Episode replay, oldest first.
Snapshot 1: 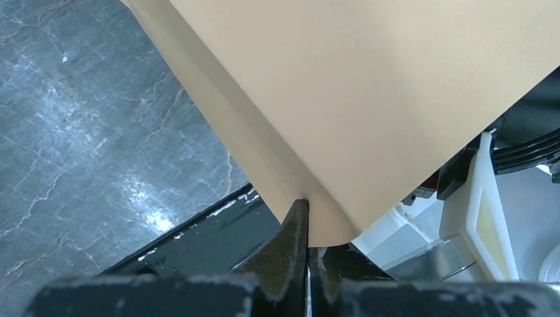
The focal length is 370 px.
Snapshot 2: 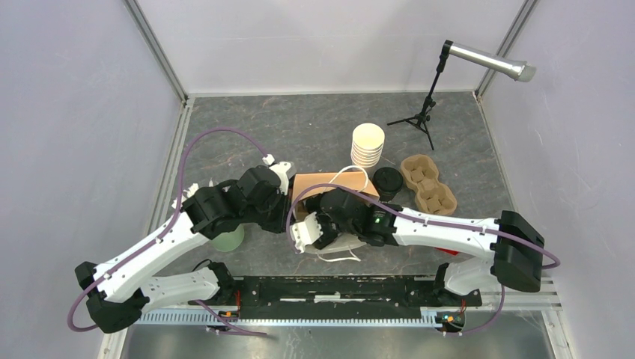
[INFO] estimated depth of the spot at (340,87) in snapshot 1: 11.8 centimeters.
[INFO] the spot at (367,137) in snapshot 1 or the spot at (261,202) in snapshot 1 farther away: The spot at (261,202) in snapshot 1.
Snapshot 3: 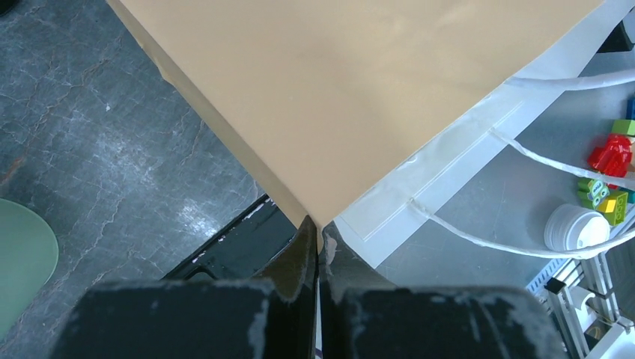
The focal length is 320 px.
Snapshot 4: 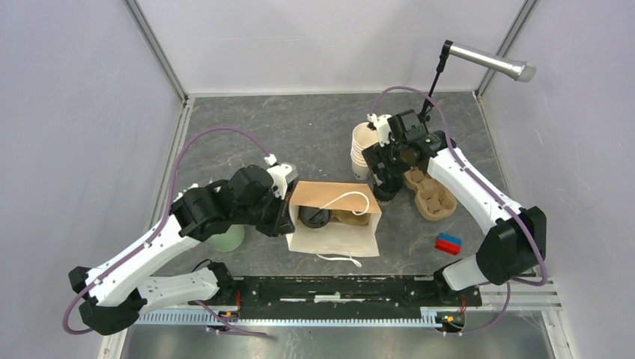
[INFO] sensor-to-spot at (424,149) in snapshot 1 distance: 11.3 centimeters.
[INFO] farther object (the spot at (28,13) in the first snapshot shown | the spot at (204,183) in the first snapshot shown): The spot at (204,183) in the first snapshot shown.
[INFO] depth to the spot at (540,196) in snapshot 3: 56.5 centimeters.
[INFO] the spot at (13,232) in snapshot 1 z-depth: 30.4 centimeters.
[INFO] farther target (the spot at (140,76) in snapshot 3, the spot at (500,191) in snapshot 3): The spot at (500,191) in snapshot 3.
